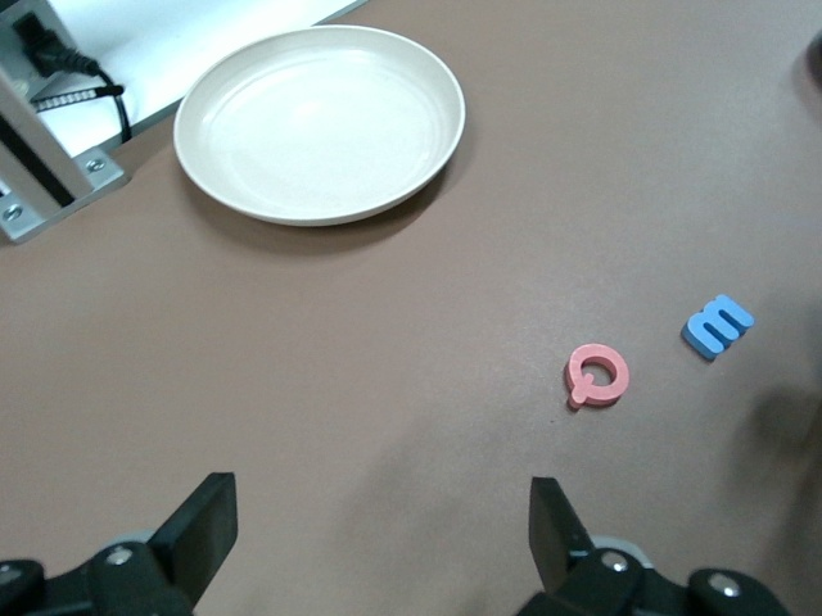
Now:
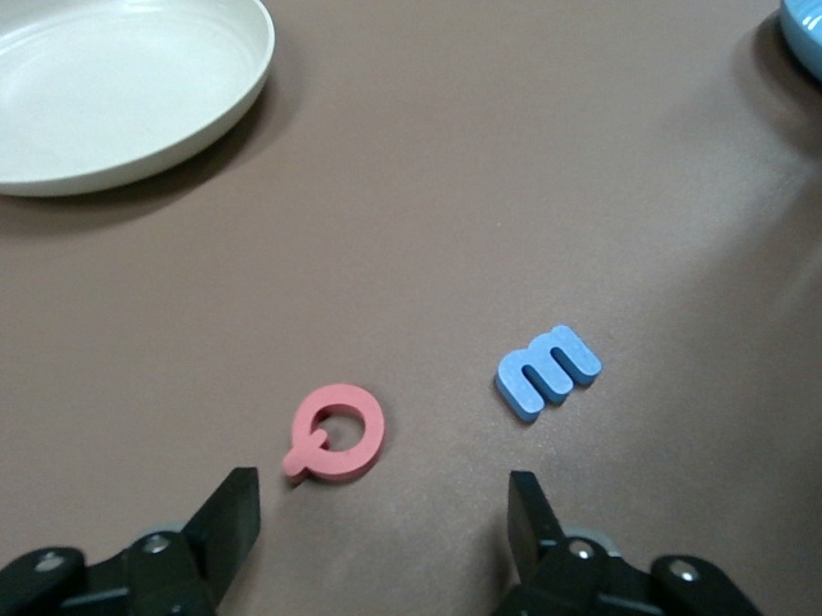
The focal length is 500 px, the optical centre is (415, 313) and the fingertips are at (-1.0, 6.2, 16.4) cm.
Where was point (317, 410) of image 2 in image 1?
[582, 361]
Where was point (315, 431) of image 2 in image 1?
[585, 375]
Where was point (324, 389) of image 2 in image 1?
[581, 347]
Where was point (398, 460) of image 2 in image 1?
[634, 389]
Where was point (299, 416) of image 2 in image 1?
[572, 365]
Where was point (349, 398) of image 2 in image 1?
[599, 352]
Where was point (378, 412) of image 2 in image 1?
[621, 360]
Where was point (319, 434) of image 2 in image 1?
[588, 376]
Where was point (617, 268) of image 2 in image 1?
[746, 251]
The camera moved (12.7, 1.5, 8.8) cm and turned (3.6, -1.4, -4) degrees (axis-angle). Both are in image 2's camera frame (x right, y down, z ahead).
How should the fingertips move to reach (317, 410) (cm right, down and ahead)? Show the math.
Match in image 1: (582, 361)
Lens distortion: small
Without the rotation = (582, 361) rotated by (-3.6, 1.4, 4) degrees = (592, 406)
Parallax in x = 592 - 317 = 275 px
Pixels from centre = 592 - 415 = 177 px
Depth = (focal length * move right - pixels from centre * move ahead) / parallax = (500 * 12.7 - 177 * 8.8) / 275 = (6350 - 1557.6) / 275 = 4792.4 / 275 = 17.4 cm
Right of the camera = (x - centre x) * depth / focal length = (317 - 415) * 17.4 / 500 = -3.4 cm
Down from the camera = (y - centre y) * depth / focal length = (410 - 313) * 17.4 / 500 = 3.4 cm
Offset = (right, down, depth) - fingertips = (-3.4, 3.4, 17.4) - (-1.0, 6.2, 16.4) = (-2.4, -2.8, 1.0) cm
Would closing now pinch that exact spot? no
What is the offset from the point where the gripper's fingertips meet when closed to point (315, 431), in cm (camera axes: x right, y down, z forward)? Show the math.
Match in image 1: (585, 375)
Lens distortion: small
Without the rotation = (585, 375) rotated by (-3.6, 1.4, 4) degrees = (595, 420)
Parallax in x = 595 - 315 = 280 px
Pixels from centre = 595 - 415 = 180 px
Depth = (focal length * move right - pixels from centre * move ahead) / parallax = (500 * 12.7 - 180 * 8.8) / 280 = (6350 - 1584) / 280 = 4766 / 280 = 17.0 cm
Right of the camera = (x - centre x) * depth / focal length = (315 - 415) * 17.0 / 500 = -3.4 cm
Down from the camera = (y - centre y) * depth / focal length = (431 - 313) * 17.0 / 500 = 4.0 cm
Offset = (right, down, depth) - fingertips = (-3.4, 4.0, 17.0) - (-1.0, 6.2, 16.4) = (-2.4, -2.2, 0.6) cm
Would closing now pinch that exact spot? no
